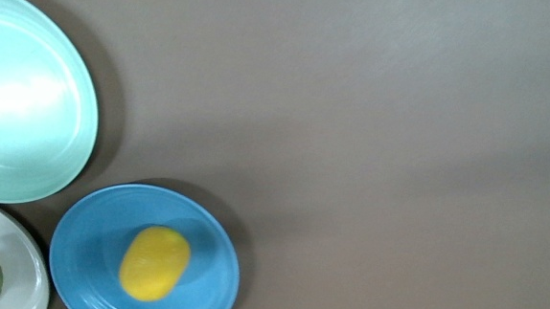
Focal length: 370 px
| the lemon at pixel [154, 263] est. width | 0.057 m |
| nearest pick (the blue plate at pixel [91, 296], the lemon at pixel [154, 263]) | the lemon |
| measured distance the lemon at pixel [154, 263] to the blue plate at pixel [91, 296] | 0.127 m |
